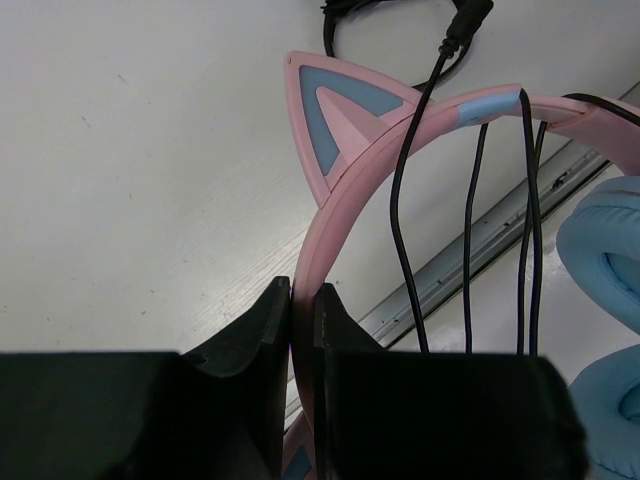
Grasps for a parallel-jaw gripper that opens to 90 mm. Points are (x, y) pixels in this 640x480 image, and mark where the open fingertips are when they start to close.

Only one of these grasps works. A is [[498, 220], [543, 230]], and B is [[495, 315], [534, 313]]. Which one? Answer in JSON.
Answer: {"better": "B", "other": "misses"}

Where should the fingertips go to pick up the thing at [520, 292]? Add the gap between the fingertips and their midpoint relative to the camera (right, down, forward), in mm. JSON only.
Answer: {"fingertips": [[499, 294], [529, 294]], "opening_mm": 29, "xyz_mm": [195, 51, 392]}

